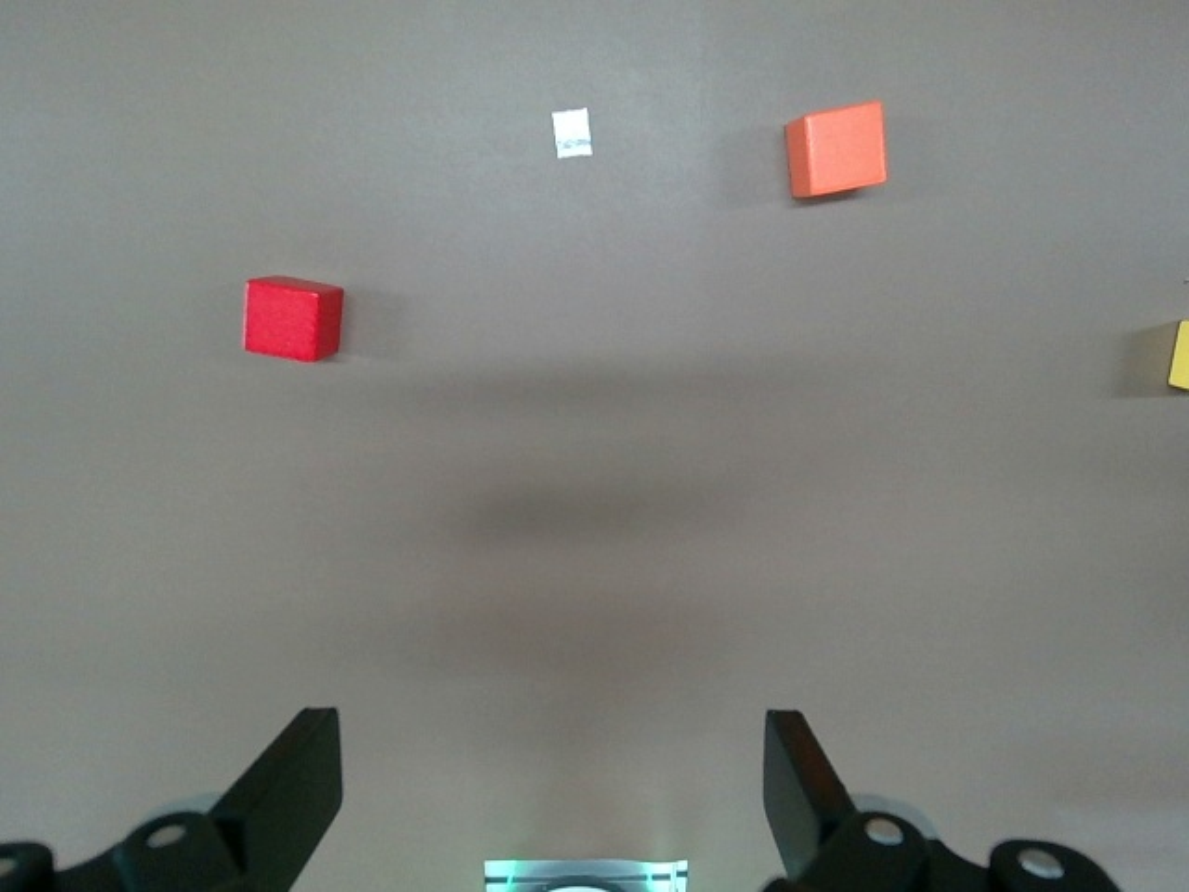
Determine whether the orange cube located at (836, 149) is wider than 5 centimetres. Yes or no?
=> yes
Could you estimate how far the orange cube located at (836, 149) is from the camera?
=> About 46.0 centimetres.
